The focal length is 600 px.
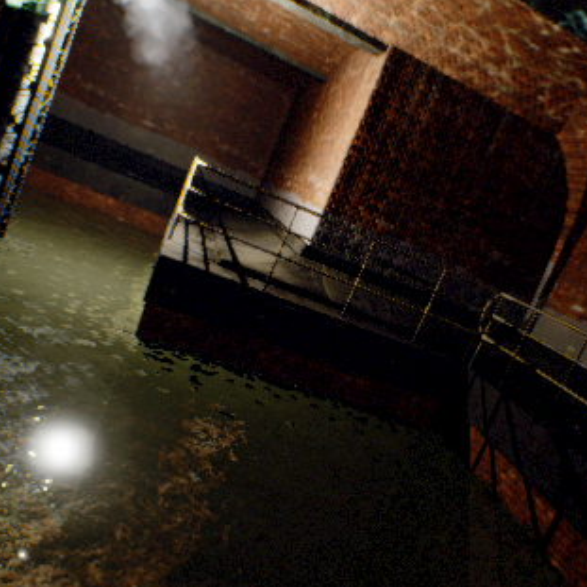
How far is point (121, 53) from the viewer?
19161 millimetres

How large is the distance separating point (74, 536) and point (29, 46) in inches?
282

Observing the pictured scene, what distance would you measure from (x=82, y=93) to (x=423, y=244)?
12766mm

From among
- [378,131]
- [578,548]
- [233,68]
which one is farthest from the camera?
[233,68]

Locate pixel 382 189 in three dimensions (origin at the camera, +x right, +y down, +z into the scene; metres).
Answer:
(1.68, -1.90, 11.03)

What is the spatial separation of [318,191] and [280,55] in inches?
202

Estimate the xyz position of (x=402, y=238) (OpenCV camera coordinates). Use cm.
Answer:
(212, -103, 1130)

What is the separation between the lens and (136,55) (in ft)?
63.1

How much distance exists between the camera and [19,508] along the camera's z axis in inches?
389

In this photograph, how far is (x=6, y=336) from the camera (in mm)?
16874

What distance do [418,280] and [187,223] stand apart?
4888 millimetres

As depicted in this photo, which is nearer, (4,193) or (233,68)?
(4,193)

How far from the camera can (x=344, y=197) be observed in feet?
36.0

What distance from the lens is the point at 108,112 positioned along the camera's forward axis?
1947cm

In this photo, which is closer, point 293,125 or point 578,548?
point 578,548

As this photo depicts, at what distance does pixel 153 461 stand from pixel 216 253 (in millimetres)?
3462

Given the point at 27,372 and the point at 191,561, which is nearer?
the point at 191,561

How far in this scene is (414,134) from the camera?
10.9 meters

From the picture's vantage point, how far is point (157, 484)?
30.3 ft

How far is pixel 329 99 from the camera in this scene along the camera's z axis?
14.2 meters

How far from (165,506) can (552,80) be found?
902 centimetres

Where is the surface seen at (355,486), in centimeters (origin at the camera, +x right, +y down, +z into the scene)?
(106, 317, 977)

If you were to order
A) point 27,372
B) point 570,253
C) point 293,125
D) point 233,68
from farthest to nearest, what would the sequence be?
point 233,68
point 293,125
point 27,372
point 570,253
